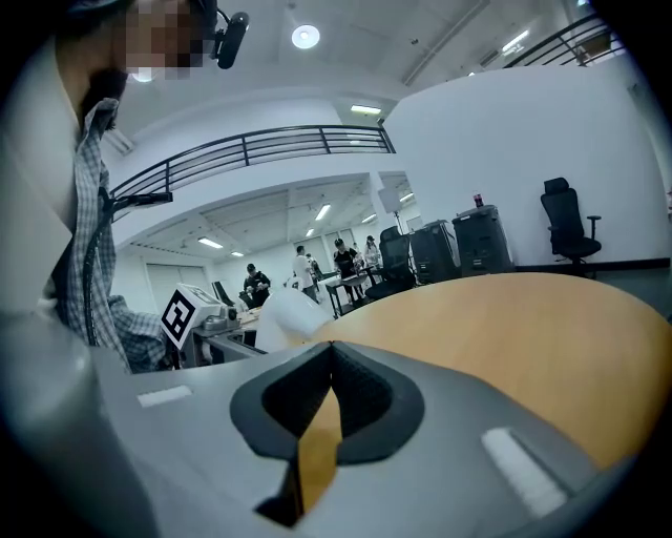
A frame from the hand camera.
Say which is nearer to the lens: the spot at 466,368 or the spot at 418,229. the spot at 466,368
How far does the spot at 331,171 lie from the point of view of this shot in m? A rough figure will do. 2.1 metres
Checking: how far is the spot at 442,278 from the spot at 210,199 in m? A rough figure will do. 3.1 metres
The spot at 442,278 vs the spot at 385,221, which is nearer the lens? the spot at 442,278
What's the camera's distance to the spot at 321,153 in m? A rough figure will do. 2.1 metres
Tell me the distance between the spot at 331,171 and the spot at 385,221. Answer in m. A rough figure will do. 1.1 metres
